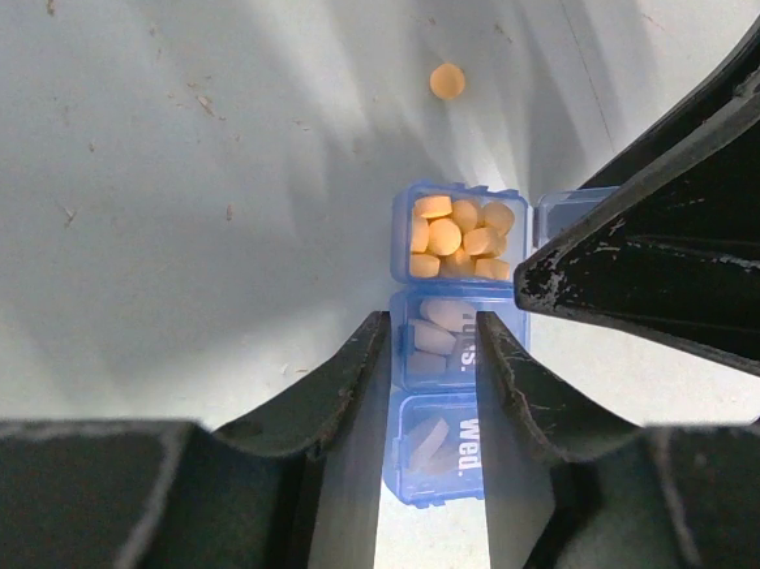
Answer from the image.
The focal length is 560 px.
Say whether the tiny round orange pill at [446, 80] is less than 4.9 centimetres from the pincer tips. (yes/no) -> no
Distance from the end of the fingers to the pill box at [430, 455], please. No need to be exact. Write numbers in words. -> four centimetres
